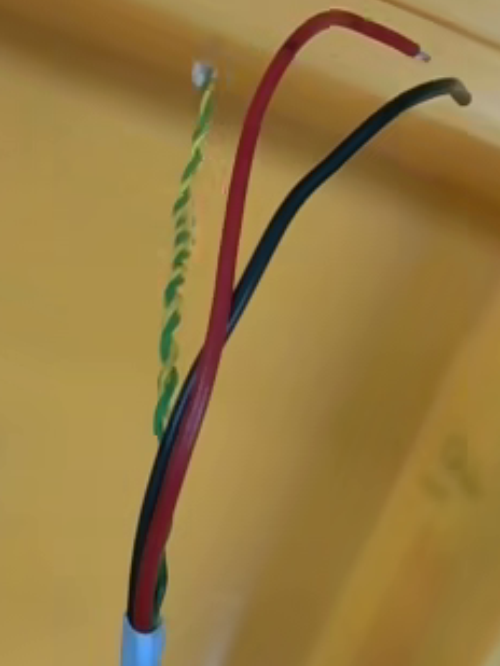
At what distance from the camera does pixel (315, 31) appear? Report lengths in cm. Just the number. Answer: 15.0
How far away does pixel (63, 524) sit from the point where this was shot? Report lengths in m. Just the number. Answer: 0.236
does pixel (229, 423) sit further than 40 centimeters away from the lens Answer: No
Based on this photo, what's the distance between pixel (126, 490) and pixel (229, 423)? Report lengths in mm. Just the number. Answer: 35
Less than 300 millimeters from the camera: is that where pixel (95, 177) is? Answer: Yes
